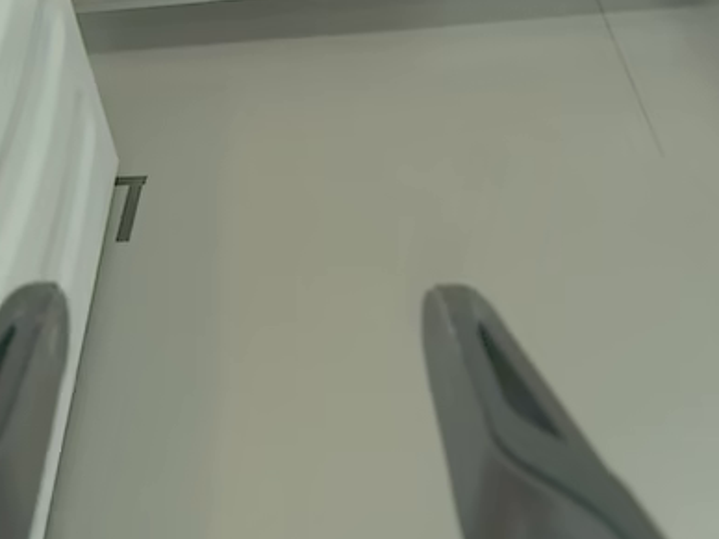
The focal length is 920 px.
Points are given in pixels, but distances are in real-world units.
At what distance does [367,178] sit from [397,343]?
0.648 feet

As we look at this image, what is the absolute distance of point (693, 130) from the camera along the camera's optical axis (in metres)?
0.863

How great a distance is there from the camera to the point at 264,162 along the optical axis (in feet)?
2.802

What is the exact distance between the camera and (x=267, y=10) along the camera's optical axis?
104.5 cm

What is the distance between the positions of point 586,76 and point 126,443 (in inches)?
22.43

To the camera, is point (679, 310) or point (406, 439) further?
point (679, 310)

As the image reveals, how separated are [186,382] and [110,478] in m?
0.096

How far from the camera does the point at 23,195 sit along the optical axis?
0.560 meters

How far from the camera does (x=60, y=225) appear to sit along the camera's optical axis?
640mm

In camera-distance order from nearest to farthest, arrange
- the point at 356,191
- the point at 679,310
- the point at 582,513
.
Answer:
the point at 582,513
the point at 679,310
the point at 356,191

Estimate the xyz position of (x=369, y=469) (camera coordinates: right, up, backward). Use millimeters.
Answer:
(1, -134, -614)

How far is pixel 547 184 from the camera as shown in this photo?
0.816 meters

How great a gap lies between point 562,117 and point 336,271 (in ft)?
0.919

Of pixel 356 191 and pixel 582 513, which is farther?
pixel 356 191

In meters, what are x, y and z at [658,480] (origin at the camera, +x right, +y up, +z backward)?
(0.182, -0.133, -0.607)

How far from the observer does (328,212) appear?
0.803 metres

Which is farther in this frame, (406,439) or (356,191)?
(356,191)

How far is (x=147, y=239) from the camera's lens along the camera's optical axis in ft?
2.564

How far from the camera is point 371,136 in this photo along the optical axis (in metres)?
0.877

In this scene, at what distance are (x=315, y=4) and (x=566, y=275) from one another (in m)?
0.483

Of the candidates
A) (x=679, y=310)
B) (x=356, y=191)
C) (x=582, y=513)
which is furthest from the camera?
(x=356, y=191)

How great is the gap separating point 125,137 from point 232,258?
0.214m

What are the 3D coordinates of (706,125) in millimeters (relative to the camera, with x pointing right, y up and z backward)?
(295, 127, -866)
